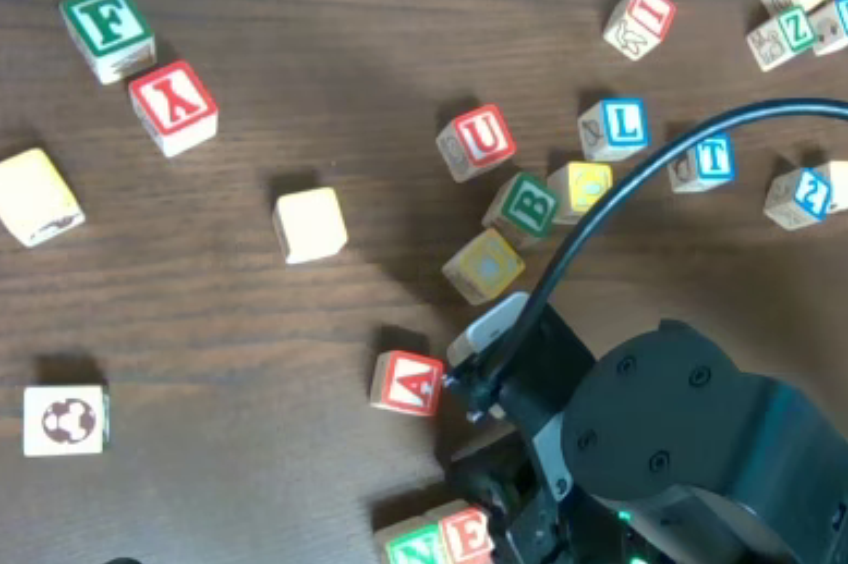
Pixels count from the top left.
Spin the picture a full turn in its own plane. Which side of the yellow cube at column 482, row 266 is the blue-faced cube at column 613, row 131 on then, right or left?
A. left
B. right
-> B
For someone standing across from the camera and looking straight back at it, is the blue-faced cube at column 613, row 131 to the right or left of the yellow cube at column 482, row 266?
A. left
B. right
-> A
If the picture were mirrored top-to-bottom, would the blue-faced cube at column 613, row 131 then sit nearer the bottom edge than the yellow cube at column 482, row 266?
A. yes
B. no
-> A
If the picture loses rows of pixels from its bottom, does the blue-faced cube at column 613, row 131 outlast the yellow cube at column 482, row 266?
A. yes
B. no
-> A
